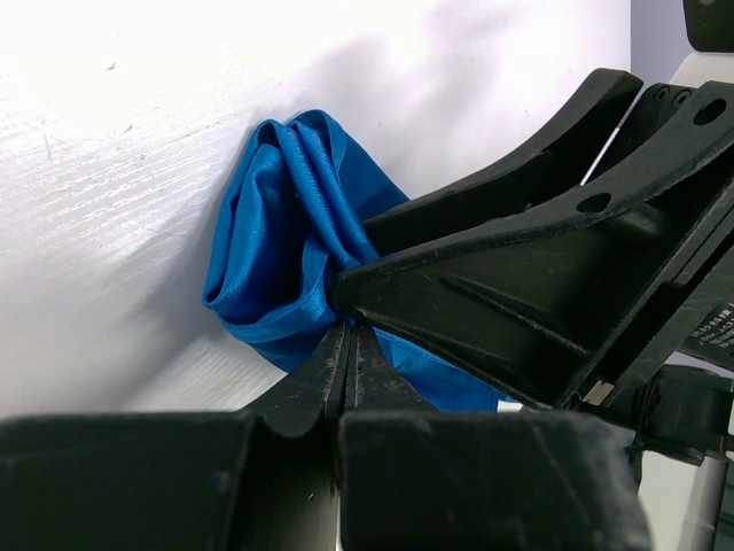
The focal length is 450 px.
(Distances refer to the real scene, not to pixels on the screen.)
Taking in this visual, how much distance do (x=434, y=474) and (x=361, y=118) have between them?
19.6 centimetres

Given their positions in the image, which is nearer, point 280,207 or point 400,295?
point 400,295

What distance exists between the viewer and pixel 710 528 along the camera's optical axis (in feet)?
4.963

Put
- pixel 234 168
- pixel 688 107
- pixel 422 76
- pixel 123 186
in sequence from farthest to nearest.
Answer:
pixel 422 76 > pixel 234 168 > pixel 123 186 > pixel 688 107

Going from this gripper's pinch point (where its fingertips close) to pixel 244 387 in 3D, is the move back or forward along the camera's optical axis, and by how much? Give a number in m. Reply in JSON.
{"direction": "forward", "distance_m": 0.029}

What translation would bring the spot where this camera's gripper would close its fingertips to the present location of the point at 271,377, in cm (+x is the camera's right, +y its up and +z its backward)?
(-3.6, -2.4, -3.8)

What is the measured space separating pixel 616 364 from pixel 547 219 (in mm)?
57

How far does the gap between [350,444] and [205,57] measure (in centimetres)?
15.3

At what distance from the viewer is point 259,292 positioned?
15.7 centimetres

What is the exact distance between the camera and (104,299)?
0.135 meters

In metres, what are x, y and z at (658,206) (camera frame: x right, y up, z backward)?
(0.078, 0.021, -0.120)

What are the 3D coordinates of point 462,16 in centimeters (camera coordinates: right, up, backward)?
(5.3, 15.1, -25.4)

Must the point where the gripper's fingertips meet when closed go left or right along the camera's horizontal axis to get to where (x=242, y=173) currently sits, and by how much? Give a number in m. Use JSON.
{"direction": "left", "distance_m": 0.040}

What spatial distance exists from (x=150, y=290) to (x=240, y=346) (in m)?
0.042

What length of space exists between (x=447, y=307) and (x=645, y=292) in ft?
0.177

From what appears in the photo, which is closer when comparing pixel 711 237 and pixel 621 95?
pixel 711 237

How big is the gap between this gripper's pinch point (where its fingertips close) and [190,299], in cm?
5.8

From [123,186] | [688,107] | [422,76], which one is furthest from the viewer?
[422,76]

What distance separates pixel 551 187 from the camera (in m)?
0.166

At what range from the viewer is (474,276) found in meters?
0.133

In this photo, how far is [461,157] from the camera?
0.899ft

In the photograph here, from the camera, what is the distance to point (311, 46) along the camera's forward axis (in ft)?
0.588

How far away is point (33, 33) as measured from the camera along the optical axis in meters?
0.114

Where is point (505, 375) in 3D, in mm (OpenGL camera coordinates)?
(44, -30, -145)

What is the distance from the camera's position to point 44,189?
0.393 feet

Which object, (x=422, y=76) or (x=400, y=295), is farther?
(x=422, y=76)

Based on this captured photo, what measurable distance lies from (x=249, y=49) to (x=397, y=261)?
0.096m
